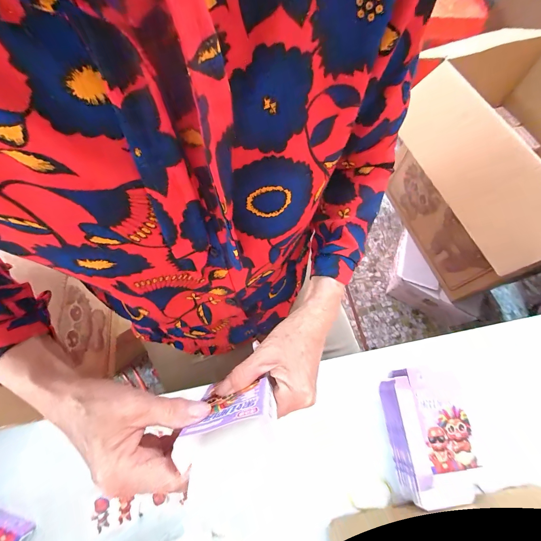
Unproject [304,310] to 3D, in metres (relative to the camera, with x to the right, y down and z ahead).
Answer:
(0.034, 0.040, 0.270)

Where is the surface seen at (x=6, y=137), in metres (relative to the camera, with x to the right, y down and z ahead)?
(-0.141, -0.071, 0.144)

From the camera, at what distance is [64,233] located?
193 millimetres

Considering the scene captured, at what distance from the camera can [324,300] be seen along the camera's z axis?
10.69 inches

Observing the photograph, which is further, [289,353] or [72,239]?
[289,353]

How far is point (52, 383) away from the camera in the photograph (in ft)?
0.698

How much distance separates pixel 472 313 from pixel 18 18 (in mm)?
1127

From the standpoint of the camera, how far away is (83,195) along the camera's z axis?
18.1 centimetres

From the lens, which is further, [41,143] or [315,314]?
[315,314]

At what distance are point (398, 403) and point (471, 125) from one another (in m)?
0.625

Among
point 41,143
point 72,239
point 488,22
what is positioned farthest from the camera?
point 488,22

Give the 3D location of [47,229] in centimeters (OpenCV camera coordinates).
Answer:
(-15.5, -2.9, 18.8)

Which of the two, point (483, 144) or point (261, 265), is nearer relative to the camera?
point (261, 265)

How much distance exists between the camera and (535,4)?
0.778m

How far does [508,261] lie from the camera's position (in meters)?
0.555

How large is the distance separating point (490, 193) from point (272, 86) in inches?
24.73

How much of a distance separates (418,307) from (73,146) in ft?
3.834

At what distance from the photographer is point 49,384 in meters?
0.212

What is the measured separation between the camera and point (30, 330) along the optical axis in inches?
10.39

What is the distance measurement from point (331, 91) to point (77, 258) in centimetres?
22.2

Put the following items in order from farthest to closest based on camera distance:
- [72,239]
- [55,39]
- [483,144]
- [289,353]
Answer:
[483,144] > [289,353] > [72,239] > [55,39]

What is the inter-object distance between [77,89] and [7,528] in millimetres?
448

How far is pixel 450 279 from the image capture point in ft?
2.908
